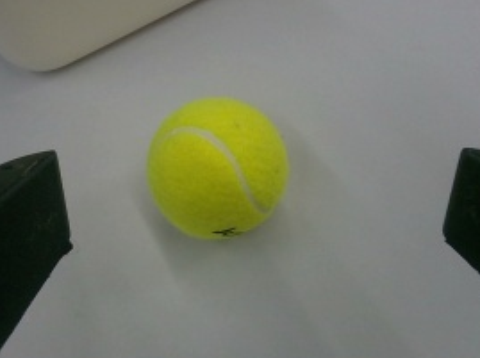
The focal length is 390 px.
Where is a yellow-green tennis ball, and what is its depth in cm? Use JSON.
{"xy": [216, 162], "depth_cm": 15.6}
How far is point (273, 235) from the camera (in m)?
0.202
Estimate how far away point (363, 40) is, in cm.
26.6
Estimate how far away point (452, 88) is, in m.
0.240
